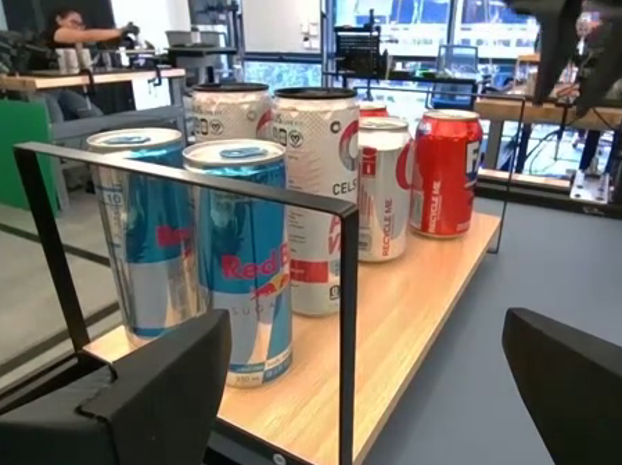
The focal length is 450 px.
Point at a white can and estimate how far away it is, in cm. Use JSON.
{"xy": [230, 105], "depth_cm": 29.7}
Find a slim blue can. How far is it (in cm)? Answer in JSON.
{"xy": [243, 231], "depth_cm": 22.1}
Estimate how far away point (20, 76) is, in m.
3.30
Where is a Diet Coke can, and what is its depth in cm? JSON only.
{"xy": [384, 136], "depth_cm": 36.9}
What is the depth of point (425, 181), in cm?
44.3
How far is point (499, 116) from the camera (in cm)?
246.5
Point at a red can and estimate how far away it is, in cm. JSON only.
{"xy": [449, 129], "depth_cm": 41.9}
